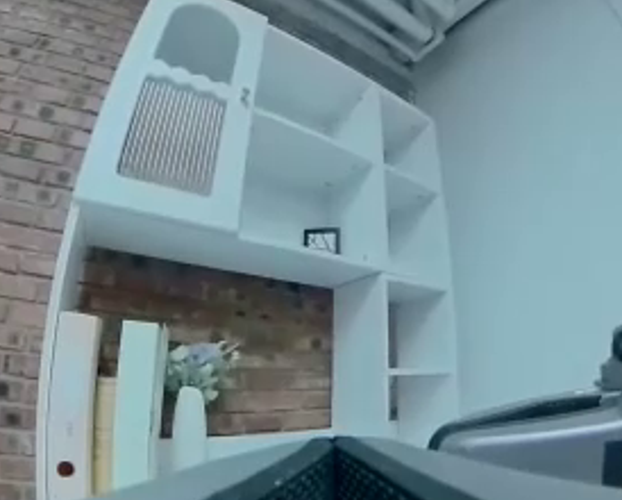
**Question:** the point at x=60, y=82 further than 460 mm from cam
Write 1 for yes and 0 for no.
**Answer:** 1

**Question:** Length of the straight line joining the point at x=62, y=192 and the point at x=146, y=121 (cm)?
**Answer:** 36.2 cm

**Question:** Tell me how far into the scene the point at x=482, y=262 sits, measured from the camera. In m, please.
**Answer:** 1.318 m

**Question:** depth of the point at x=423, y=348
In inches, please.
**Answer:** 41.3 in

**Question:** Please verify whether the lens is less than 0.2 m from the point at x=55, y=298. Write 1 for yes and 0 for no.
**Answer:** 0

